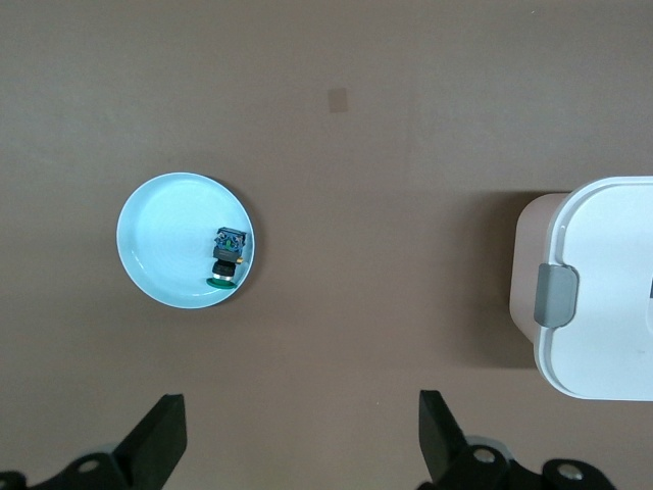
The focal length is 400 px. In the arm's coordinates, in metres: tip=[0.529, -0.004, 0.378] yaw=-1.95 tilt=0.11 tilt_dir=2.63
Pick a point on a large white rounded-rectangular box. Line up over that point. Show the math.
Large white rounded-rectangular box: pixel (582, 290)
Where the gripper would land: (326, 239)
Gap right in the image ≈ 0.257 m
Gap up in the image ≈ -0.027 m
Image right, in the arm's axes = (cos(yaw), sin(yaw)) = (cos(-1.95), sin(-1.95)) = (-0.370, -0.929)
Image up, in the arm's axes = (-sin(yaw), cos(yaw)) = (0.929, -0.370)
Move = gap right × image right + gap up × image up = 0.257 × (-0.370, -0.929) + (-0.027) × (0.929, -0.370) = (-0.120, -0.229) m
New position = tip + move = (0.529, -0.004) + (-0.120, -0.229) = (0.409, -0.233) m
Distance to move = √((-0.120)² + (-0.229)²) = 0.259 m
Already lined up (within 0.02 m)? 0.259 ≥ 0.02, so no
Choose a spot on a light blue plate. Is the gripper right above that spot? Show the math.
Light blue plate: pixel (170, 218)
Where the gripper would land: (326, 239)
Gap right in the image ≈ -0.211 m
Gap up in the image ≈ 0.031 m
Image right, in the arm's axes = (cos(yaw), sin(yaw)) = (cos(-1.95), sin(-1.95)) = (-0.370, -0.929)
Image up, in the arm's axes = (-sin(yaw), cos(yaw)) = (0.929, -0.370)
Move = gap right × image right + gap up × image up = -0.211 × (-0.370, -0.929) + 0.031 × (0.929, -0.370) = (0.107, 0.185) m
New position = tip + move = (0.529, -0.004) + (0.107, 0.185) = (0.636, 0.181) m
Distance to move = √(0.107² + 0.185²) = 0.214 m
Lined up (within 0.02 m)? 0.214 ≥ 0.02, so no
